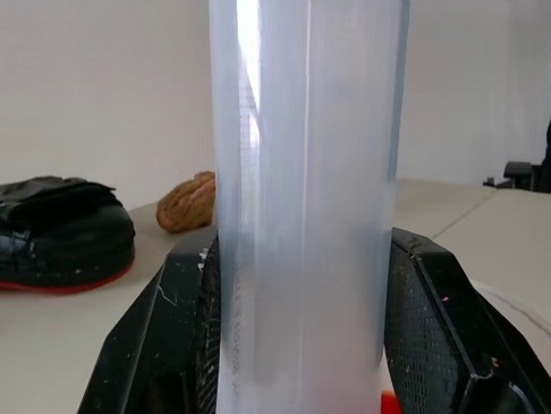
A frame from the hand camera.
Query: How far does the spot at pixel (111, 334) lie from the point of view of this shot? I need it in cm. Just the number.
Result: 6.5
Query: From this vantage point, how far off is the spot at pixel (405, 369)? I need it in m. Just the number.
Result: 0.081
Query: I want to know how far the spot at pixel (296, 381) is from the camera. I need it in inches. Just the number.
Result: 3.5
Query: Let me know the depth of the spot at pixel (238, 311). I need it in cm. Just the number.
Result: 9.0
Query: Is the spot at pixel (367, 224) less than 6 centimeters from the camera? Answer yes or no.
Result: No.
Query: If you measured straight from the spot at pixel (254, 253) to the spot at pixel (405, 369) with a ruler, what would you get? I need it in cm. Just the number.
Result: 3.4
